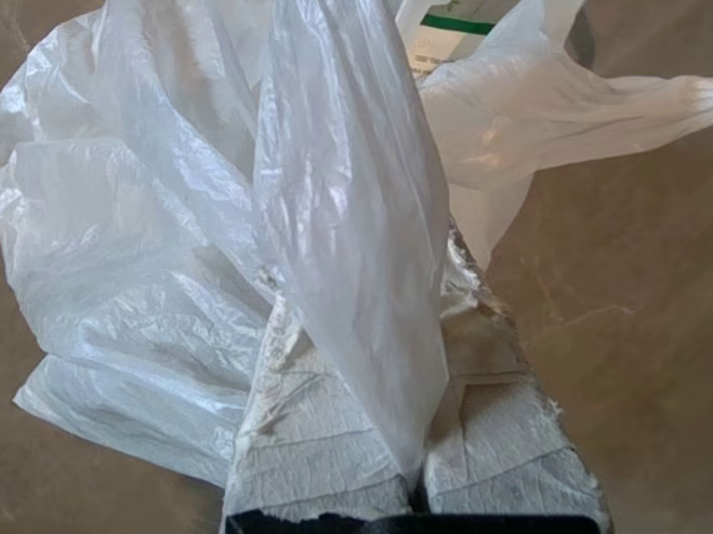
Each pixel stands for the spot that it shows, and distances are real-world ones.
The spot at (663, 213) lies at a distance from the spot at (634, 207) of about 22 mm.
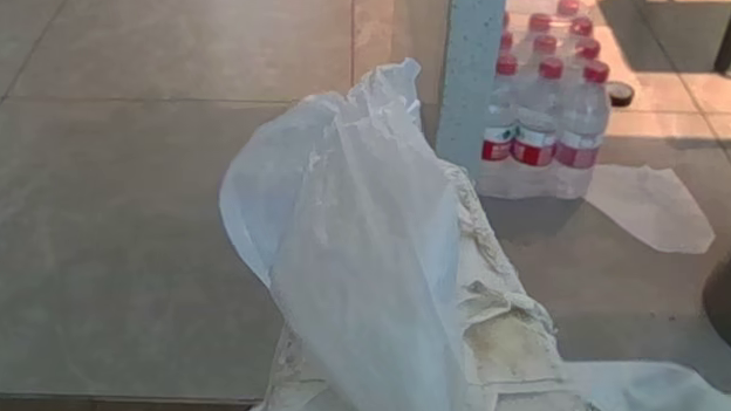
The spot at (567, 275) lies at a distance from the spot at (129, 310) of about 584 mm.
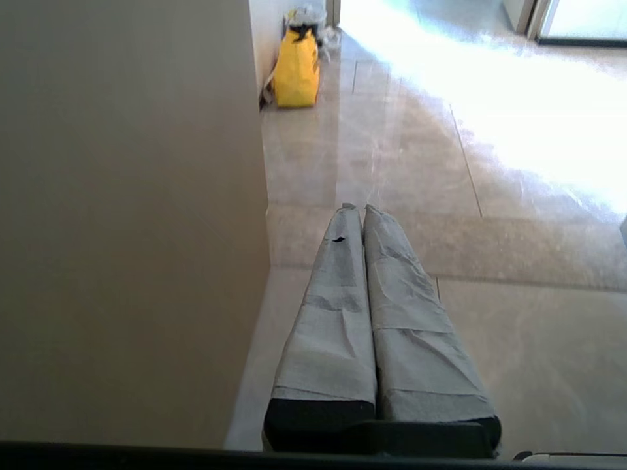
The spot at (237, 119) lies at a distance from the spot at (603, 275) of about 949 mm.
